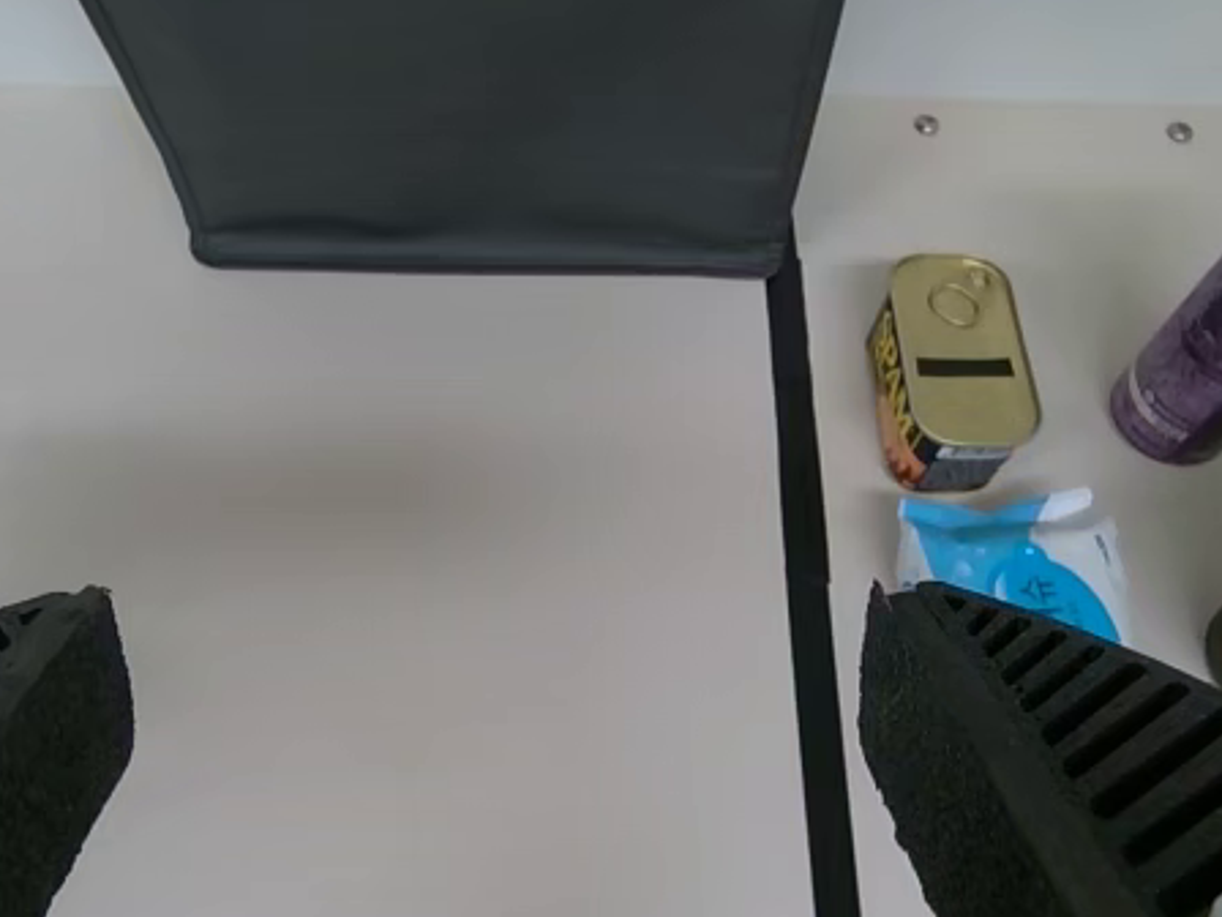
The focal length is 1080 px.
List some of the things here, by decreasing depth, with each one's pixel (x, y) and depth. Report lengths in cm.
- gold rectangular tin can: [956, 391]; 45.8 cm
- blue white packet: [1054, 555]; 42.2 cm

